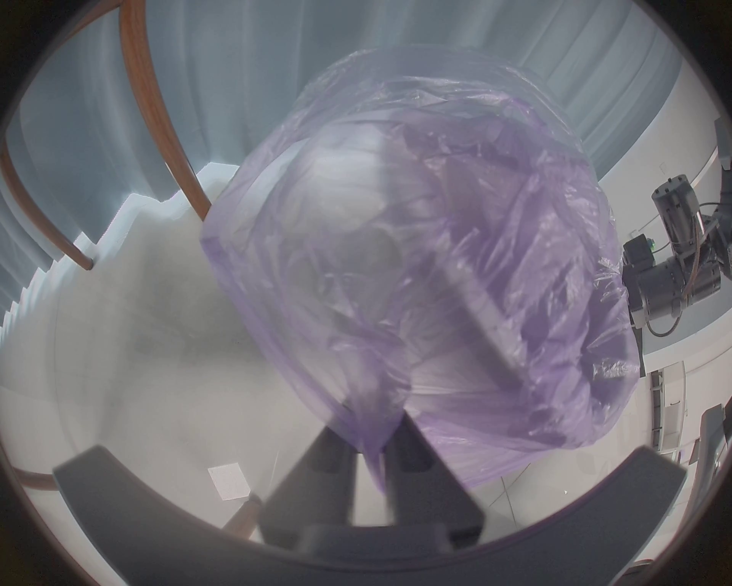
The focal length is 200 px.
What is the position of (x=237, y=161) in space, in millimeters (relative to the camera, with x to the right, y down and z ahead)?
(-275, -284, 326)

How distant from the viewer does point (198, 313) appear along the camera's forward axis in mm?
256

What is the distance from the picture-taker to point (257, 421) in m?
0.224

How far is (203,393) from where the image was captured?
0.219 m

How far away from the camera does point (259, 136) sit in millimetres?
292

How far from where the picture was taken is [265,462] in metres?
0.200

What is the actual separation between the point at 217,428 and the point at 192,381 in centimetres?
7.8

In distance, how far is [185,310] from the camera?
0.252 meters

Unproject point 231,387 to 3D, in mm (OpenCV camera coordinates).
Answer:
(-190, 134, 231)

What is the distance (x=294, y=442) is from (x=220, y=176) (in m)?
0.550

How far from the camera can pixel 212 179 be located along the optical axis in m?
0.347

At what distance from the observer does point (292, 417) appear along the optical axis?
0.234 meters

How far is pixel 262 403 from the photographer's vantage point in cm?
23.4

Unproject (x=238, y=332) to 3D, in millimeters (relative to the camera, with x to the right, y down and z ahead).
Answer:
(-189, 57, 258)

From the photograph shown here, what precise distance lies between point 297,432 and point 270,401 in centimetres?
5.6
